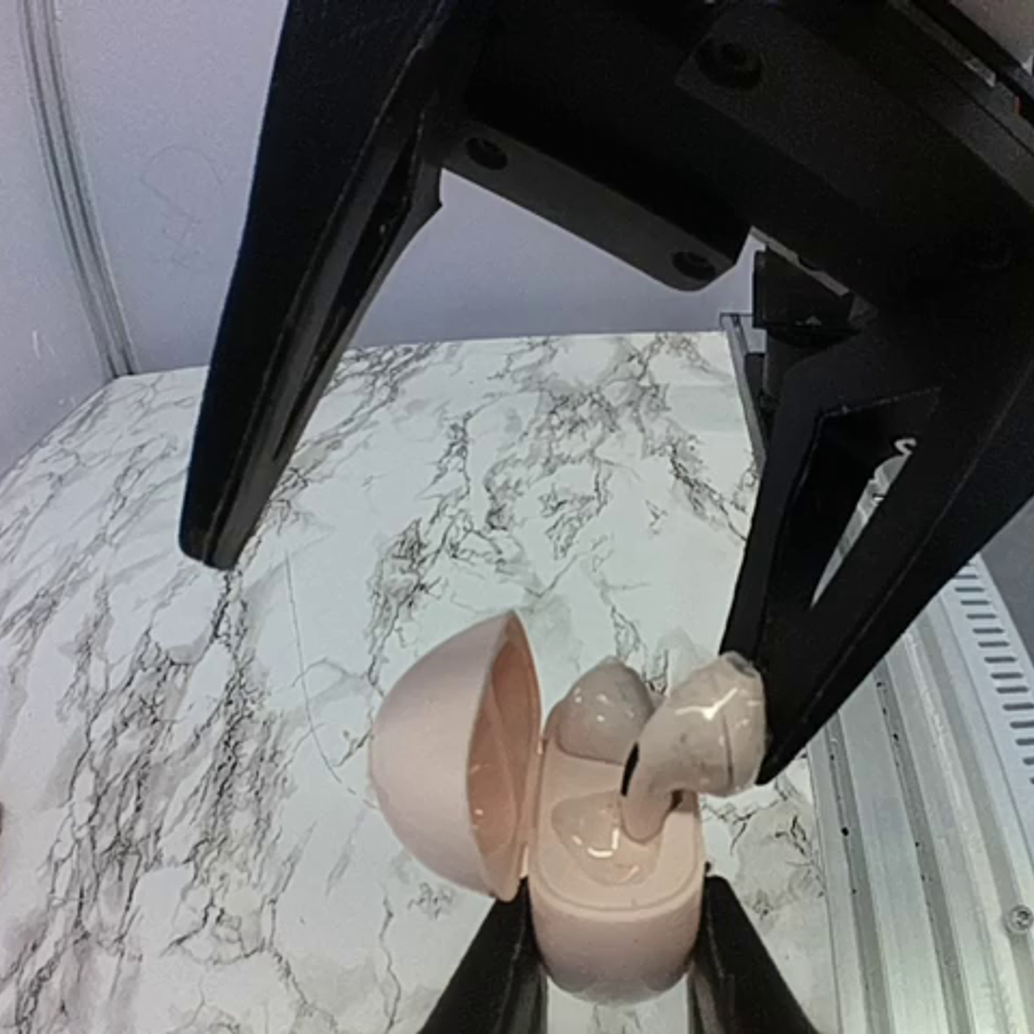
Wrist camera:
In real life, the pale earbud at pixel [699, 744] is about twenty millimetres long.
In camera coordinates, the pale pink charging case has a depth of seventy-one millimetres.
